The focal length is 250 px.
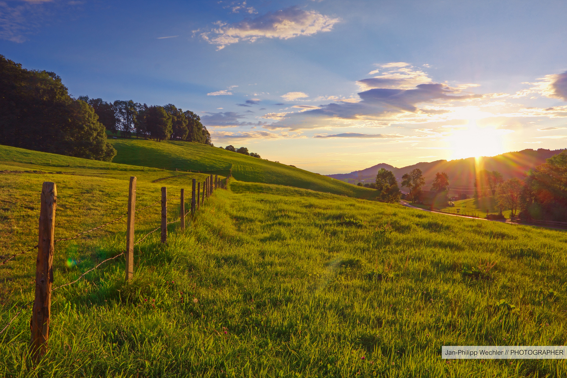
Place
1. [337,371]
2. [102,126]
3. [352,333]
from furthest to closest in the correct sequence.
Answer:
1. [102,126]
2. [352,333]
3. [337,371]

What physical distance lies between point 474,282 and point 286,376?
18.6ft

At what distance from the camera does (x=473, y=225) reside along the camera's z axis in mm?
13148

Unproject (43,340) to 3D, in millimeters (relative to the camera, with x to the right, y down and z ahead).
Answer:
(-2984, 1880, 3141)

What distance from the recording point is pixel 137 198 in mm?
18562

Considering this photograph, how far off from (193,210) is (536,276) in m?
11.6

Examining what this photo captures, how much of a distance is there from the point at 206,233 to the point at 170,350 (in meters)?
5.81

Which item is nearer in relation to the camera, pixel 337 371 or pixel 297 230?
pixel 337 371

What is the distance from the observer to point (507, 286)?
6.20 m

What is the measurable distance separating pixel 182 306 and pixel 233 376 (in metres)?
2.01

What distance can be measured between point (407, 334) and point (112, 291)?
5239 mm

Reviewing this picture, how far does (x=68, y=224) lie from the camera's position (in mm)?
10633

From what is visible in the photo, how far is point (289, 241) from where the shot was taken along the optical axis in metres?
9.27

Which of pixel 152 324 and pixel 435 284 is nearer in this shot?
pixel 152 324

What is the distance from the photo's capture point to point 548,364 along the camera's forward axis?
3.63 metres

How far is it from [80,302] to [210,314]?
2.27 metres

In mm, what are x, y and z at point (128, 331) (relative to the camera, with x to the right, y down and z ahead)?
(-2248, 2076, 3672)

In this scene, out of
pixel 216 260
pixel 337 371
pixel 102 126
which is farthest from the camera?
pixel 102 126

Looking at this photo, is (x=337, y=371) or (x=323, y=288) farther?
(x=323, y=288)

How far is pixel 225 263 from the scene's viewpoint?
22.6ft

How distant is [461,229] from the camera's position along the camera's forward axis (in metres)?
12.2

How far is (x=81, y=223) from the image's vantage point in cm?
1084

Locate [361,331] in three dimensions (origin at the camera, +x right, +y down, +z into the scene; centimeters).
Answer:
(127, 232, 411)
